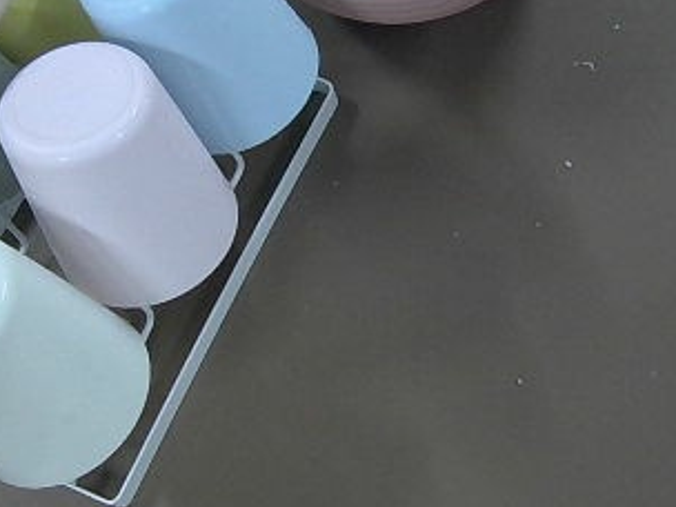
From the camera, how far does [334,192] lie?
1.678 feet

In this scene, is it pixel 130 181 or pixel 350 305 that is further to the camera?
pixel 350 305

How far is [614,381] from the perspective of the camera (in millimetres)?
454

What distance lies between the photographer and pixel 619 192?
0.48m

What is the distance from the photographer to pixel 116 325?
400mm

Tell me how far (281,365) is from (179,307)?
0.06 m

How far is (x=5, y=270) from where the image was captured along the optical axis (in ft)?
1.14

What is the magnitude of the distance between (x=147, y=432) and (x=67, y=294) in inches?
5.23

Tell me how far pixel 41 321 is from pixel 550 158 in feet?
0.84

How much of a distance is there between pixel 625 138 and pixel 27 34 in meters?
0.27

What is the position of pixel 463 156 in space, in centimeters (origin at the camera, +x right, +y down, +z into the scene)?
(6.2, -4.8, 50.6)

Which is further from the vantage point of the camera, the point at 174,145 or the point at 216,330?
the point at 216,330

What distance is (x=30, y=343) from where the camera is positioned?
1.148ft

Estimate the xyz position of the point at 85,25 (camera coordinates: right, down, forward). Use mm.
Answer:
(-100, -90, 420)

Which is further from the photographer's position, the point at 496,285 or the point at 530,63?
the point at 530,63

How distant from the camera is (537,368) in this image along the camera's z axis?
0.46 meters

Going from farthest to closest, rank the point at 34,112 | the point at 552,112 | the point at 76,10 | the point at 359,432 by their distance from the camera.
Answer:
the point at 552,112, the point at 359,432, the point at 76,10, the point at 34,112

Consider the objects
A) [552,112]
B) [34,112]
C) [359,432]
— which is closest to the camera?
[34,112]

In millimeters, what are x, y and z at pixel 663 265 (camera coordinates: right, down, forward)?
(150, 6, 468)

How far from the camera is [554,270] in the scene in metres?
0.48

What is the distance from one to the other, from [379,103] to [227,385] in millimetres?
160

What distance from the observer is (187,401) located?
48.7cm

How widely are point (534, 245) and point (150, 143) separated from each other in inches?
7.77
